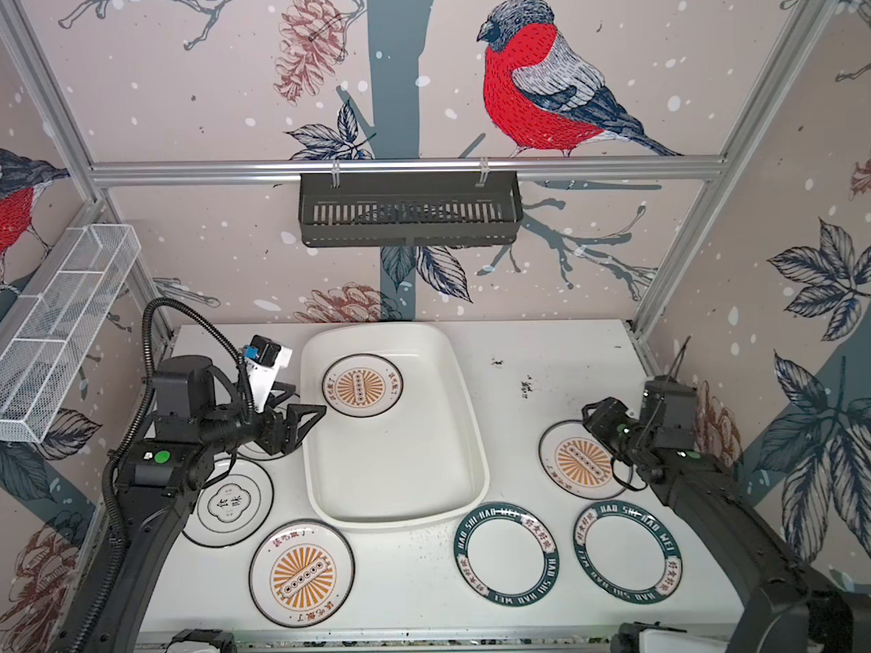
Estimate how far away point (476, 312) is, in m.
1.250
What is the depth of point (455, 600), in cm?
83.1
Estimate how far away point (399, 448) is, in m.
1.007
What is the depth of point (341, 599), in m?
0.818
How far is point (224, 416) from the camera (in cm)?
61.8
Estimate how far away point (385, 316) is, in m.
1.254
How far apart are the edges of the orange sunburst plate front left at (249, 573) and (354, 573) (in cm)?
18.2
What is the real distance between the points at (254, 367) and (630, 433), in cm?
54.6
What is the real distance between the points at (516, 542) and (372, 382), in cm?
44.3
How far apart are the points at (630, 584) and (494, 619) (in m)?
0.237
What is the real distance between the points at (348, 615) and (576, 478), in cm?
49.7
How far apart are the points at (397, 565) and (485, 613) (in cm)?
16.3
